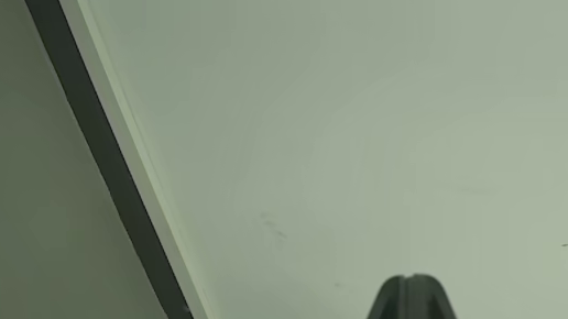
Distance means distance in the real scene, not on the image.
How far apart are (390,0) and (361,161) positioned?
0.18 m

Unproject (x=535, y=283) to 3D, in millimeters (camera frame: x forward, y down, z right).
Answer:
(618, 152, 318)

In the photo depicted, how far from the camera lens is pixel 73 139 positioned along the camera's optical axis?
73.1 centimetres

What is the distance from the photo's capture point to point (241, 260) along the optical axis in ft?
2.38

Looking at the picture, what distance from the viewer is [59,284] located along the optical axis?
0.66 metres

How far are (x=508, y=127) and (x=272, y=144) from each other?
0.27 metres

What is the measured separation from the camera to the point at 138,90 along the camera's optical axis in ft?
2.21

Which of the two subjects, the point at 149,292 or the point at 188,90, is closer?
the point at 188,90

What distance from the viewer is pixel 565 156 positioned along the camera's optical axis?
57.1 cm

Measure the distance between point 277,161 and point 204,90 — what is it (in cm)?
11.1

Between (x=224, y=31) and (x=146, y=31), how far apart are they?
84 mm

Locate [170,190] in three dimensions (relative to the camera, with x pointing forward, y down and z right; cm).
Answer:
(71.2, 4.2, -13.8)

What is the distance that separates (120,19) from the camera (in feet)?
2.12

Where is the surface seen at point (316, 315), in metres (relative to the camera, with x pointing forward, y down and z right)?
(0.736, 0.218, 0.043)

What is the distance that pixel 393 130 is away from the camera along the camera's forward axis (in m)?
0.62

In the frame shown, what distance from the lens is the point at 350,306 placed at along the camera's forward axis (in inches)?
28.17

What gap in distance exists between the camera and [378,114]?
615mm

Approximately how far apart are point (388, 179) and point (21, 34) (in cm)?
44.2

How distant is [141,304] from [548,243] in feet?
1.83

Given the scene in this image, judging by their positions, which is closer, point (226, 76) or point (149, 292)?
point (226, 76)
